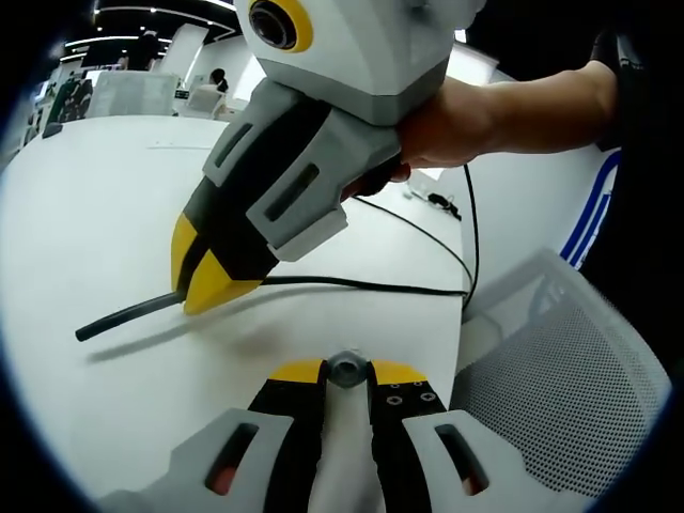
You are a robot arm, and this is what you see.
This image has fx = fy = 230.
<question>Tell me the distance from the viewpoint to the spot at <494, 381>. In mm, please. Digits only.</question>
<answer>172</answer>
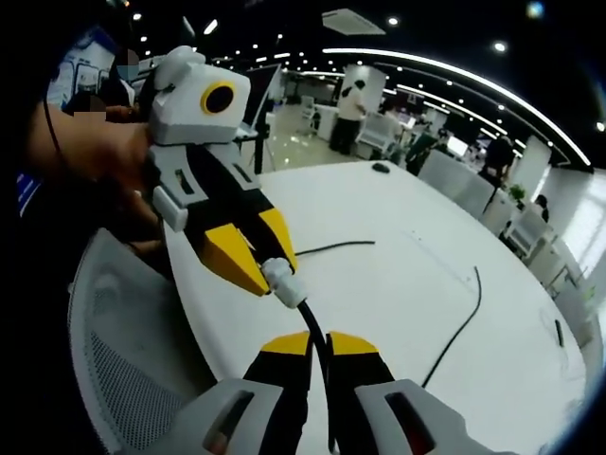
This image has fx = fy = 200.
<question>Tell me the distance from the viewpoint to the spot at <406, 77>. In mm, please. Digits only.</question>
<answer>4119</answer>
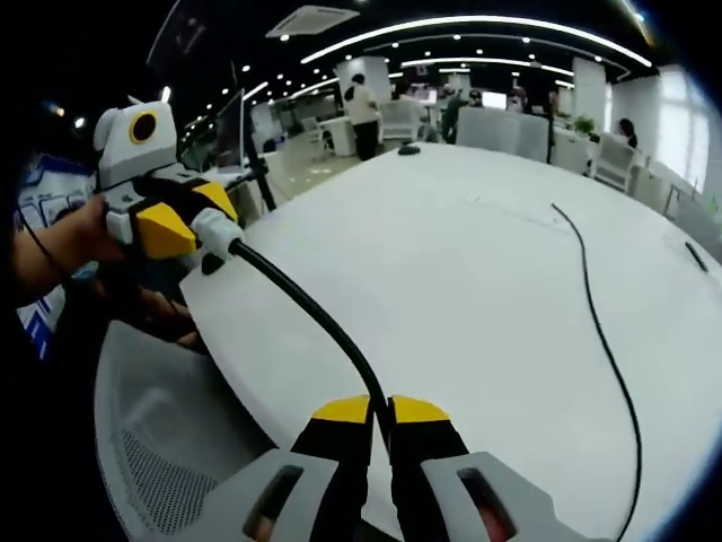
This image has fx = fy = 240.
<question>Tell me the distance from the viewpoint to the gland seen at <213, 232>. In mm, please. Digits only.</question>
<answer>107</answer>
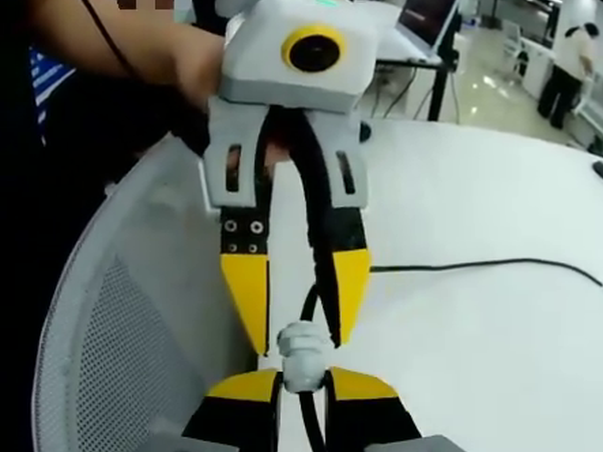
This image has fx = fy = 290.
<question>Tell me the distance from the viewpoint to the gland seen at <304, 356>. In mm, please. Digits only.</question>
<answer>116</answer>
